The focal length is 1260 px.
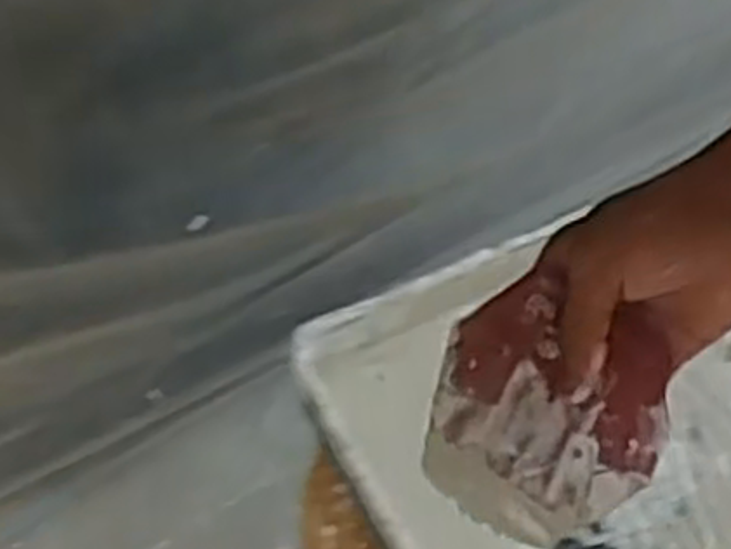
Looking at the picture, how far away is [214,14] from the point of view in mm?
612

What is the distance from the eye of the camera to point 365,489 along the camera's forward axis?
0.680m

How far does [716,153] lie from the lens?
1.562 feet

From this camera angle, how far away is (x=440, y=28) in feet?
2.508

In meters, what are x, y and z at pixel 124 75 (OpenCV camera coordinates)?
(-0.110, -0.091, 0.608)

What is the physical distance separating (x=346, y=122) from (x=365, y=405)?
0.584ft

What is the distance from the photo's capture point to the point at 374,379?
2.544 ft

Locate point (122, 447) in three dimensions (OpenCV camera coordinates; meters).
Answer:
(-0.211, 0.152, 1.121)

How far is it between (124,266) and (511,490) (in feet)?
1.211

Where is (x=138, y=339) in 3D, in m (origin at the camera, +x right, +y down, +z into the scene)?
(-0.168, 0.050, 0.962)

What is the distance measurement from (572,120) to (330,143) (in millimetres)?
351

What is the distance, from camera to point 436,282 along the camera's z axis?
0.752 metres

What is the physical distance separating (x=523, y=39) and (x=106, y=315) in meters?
0.335

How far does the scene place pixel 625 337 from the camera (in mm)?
512

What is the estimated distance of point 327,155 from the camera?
83.9 centimetres

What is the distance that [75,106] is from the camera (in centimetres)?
60.7

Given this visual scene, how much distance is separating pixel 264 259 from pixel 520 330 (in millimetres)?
479
